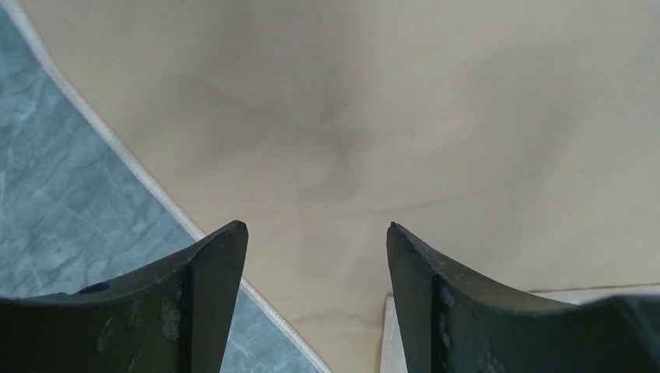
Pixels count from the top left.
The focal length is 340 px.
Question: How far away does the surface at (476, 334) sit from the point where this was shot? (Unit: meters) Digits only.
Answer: 0.059

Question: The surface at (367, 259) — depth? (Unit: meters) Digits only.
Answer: 0.220

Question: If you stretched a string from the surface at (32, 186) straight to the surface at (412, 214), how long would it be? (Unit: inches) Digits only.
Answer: 9.1

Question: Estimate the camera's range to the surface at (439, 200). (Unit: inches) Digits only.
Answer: 8.4

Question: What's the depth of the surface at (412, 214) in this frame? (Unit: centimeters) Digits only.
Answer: 21.3

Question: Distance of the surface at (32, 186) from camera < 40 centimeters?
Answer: Yes.

